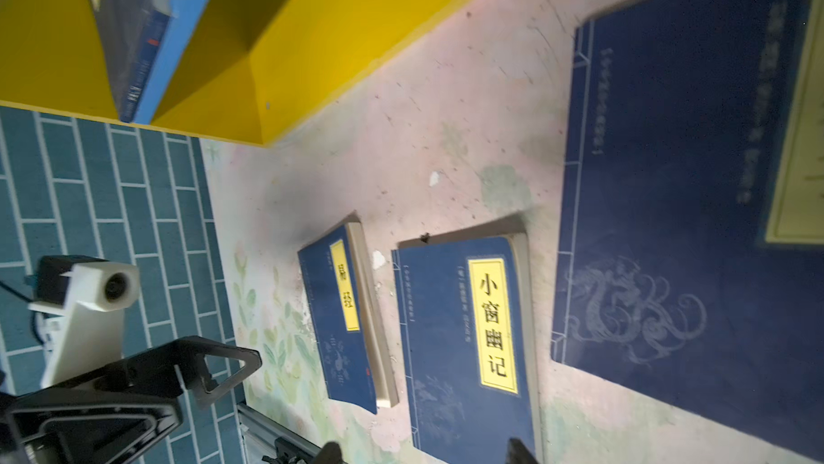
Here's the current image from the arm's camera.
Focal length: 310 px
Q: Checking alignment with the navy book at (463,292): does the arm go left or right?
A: right
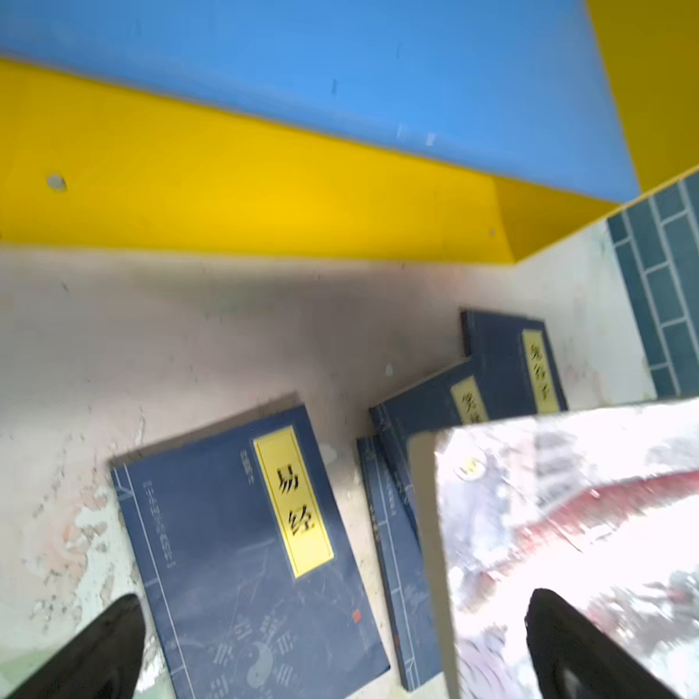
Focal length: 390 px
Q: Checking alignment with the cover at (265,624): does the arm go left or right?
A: left
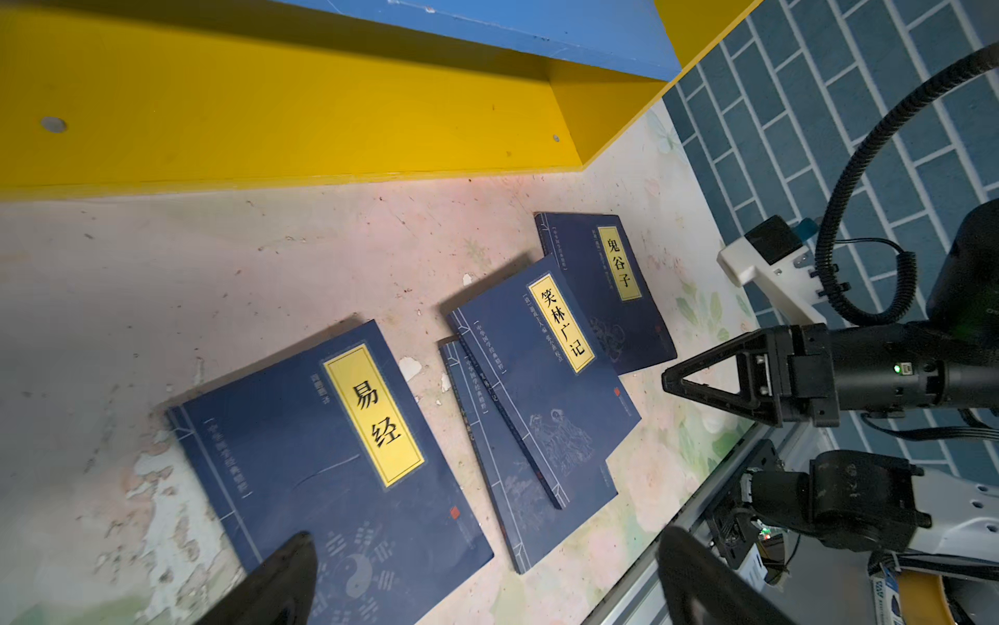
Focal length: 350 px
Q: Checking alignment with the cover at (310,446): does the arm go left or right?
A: left
